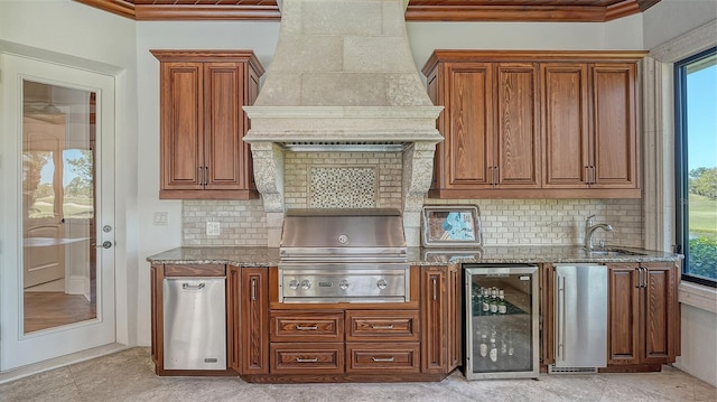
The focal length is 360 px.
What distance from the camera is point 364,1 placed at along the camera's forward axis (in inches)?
110

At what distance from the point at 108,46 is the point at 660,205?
4774 mm

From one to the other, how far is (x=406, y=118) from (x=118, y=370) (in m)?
2.90

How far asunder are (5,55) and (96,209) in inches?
51.6

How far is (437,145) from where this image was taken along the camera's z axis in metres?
2.94

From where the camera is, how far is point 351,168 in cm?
323

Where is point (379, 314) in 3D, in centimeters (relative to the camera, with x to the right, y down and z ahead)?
(15, 79, 255)

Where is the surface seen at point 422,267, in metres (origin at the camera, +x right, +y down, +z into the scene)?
(0.46, 0.47, 2.58)

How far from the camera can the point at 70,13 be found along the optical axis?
2.92 meters

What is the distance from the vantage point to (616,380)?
8.60ft

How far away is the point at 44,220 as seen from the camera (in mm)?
2941

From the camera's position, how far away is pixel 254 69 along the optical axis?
3041 mm

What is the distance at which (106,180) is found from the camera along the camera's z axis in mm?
3174

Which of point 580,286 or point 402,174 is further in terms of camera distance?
point 402,174

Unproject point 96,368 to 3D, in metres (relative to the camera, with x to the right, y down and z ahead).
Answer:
(-2.02, 1.30, 2.81)

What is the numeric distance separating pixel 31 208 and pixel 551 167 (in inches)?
164

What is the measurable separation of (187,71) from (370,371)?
2.65m

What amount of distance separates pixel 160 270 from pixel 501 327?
250 centimetres

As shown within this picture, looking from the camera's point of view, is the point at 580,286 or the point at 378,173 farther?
the point at 378,173

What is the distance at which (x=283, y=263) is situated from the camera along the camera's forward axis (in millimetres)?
2570

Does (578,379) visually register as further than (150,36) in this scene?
No
